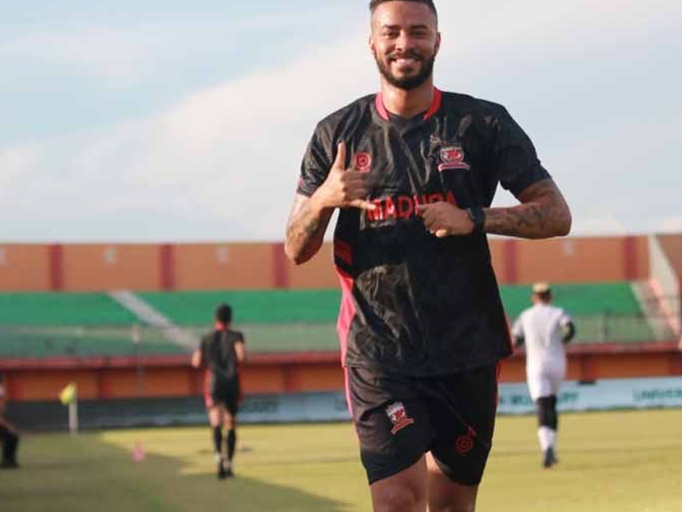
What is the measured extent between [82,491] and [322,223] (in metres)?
13.4

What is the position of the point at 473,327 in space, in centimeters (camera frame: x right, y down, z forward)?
(49, 26, 620)

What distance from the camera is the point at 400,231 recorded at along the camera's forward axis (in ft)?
19.9

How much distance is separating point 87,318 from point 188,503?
47.1 m

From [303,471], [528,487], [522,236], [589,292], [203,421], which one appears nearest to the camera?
[522,236]

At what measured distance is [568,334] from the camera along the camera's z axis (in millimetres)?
19280

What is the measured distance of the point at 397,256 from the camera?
6.11 m

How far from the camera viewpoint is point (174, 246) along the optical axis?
221ft

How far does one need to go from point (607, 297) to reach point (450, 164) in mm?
60767

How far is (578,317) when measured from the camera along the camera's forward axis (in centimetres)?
5389

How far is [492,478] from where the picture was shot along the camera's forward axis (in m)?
18.4

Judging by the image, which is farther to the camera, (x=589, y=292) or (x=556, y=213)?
(x=589, y=292)

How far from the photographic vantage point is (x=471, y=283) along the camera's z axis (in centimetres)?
617

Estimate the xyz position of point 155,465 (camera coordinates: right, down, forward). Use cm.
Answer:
(-267, 301, 2422)

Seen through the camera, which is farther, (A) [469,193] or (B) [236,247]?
(B) [236,247]

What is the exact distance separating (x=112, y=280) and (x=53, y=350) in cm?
1287

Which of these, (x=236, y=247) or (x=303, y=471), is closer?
(x=303, y=471)

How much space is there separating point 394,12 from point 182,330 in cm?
4820

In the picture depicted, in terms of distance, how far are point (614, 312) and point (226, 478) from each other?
130 feet

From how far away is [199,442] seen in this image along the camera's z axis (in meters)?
32.8

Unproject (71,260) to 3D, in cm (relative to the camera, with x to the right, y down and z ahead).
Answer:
(-1059, 18, 6612)

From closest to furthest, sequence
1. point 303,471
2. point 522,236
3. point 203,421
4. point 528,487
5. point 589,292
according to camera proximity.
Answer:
point 522,236 < point 528,487 < point 303,471 < point 203,421 < point 589,292

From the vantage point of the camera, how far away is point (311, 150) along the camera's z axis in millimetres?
6350
